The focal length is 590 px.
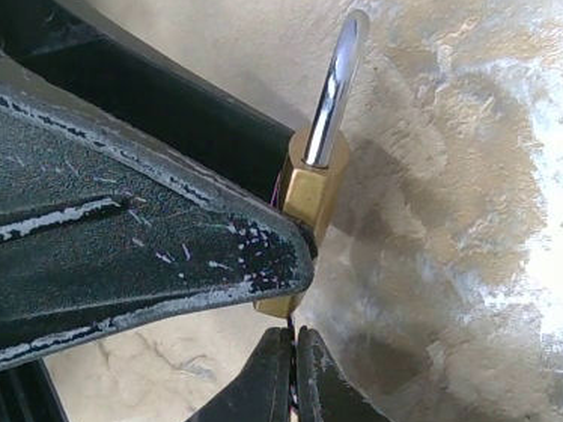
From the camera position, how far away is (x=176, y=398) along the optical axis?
0.738ft

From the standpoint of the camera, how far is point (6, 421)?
377 mm

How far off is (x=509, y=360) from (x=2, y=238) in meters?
0.10

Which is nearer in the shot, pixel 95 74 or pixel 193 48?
pixel 95 74

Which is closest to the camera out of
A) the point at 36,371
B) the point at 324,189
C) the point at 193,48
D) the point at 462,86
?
the point at 324,189

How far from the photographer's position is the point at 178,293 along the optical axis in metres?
0.11

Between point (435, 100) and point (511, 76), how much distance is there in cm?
1.9

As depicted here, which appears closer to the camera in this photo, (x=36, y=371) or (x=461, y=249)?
(x=461, y=249)

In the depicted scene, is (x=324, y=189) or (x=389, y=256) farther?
(x=389, y=256)

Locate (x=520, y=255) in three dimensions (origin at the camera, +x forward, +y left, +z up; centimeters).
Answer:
(11.5, -4.7, -0.9)

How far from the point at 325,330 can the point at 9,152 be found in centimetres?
9.1

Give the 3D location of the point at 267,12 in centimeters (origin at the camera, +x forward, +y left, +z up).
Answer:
(18.6, 0.4, 6.0)

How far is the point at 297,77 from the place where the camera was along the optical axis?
0.17 metres

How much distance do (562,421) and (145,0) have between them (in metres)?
0.22

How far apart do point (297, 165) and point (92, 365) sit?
0.753ft

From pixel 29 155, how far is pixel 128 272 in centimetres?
2.7

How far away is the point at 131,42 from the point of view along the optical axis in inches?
5.61

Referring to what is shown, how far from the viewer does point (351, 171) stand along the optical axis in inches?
6.06

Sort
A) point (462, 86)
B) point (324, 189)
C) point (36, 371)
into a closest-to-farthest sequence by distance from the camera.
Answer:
point (324, 189)
point (462, 86)
point (36, 371)

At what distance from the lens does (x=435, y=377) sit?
130 millimetres

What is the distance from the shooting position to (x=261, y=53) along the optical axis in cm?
18.8

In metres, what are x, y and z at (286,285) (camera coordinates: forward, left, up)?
(0.108, -0.001, -0.014)

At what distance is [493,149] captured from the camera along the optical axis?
12.2 cm
